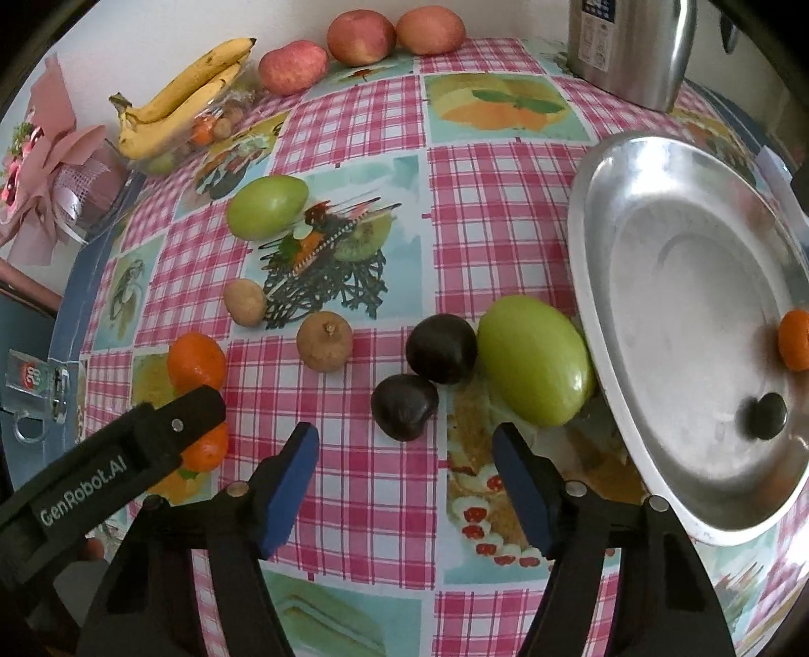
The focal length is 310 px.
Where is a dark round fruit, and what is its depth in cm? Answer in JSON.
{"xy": [442, 347], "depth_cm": 11.5}
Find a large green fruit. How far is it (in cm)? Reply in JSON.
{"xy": [535, 359], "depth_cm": 9.5}
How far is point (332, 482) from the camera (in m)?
0.131
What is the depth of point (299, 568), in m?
0.120
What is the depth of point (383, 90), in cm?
20.2
